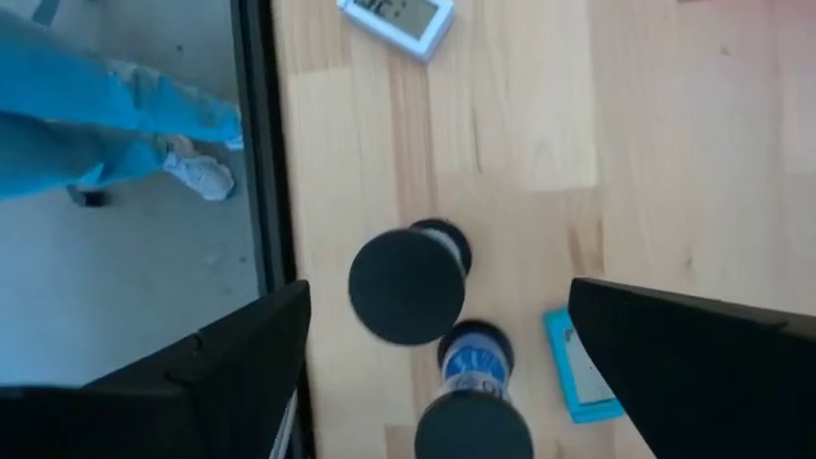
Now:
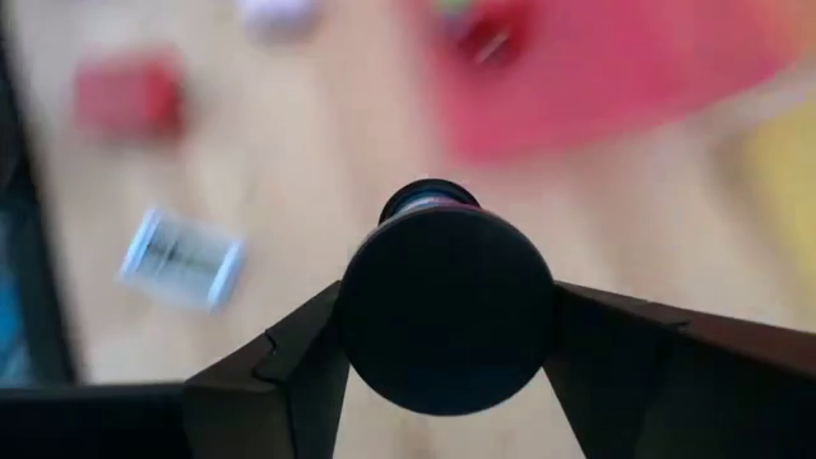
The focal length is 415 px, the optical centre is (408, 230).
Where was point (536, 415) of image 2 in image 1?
[738, 250]
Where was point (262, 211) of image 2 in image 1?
out of view
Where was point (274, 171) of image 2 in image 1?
out of view
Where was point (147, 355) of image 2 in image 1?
[350, 94]
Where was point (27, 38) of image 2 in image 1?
out of view
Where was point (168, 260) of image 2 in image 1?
out of view
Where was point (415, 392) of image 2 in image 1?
moved
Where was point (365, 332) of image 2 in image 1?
moved
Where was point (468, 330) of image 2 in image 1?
moved
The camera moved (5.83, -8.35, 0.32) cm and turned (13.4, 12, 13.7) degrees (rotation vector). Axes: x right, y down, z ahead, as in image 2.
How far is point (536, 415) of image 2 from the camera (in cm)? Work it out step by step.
Match in image 1: (738, 250)
Lens distortion: small
With the camera's turn undone = (738, 250) rotated by (-13.4, -12, -13.7) degrees = (626, 279)
Shift in y = 279 - 415 = -136 px
Pixels from centre = 279 - 230 = 49 px
Depth = (focal length * move down - pixels from centre * move ahead) / shift = (415 * (-8.35) - 49 * 0.32) / (-136) = (-3465.25 - 15.68) / (-136) = -3480.93 / (-136) = 25.6 cm
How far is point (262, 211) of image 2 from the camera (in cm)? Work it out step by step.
Match in image 1: out of view, so can't triangulate
Estimated depth ≈ 26.7 cm
